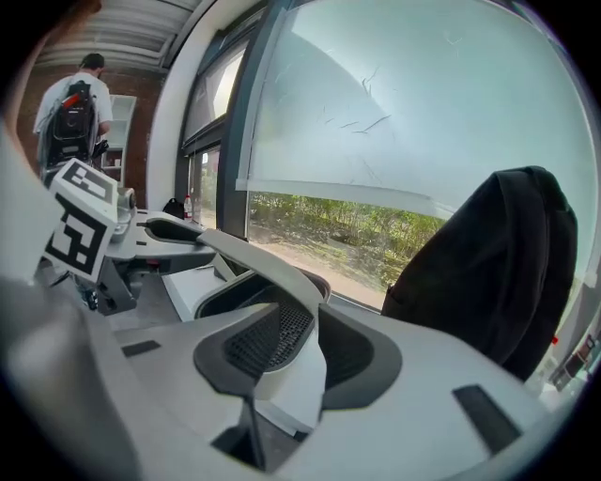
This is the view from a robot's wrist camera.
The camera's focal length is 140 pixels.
pixel (258, 211) depth value (centimeters) = 63
pixel (381, 245) depth value (centimeters) = 40
pixel (312, 264) depth value (centimeters) = 53
pixel (389, 185) depth value (centimeters) = 32
pixel (254, 286) depth value (centimeters) = 30
pixel (247, 161) depth value (centimeters) = 56
pixel (345, 223) depth estimate (centimeters) = 44
